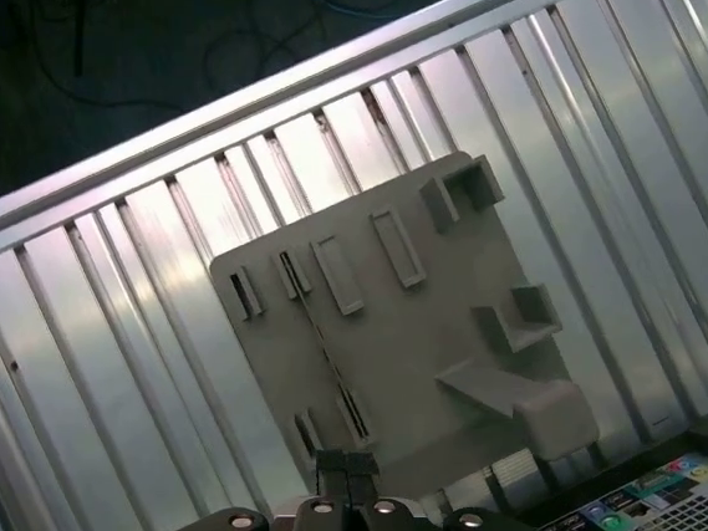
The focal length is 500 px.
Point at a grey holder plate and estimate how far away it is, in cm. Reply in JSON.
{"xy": [438, 313], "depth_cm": 35.3}
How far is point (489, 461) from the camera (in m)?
0.354
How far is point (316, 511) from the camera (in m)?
0.115
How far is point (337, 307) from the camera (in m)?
0.349
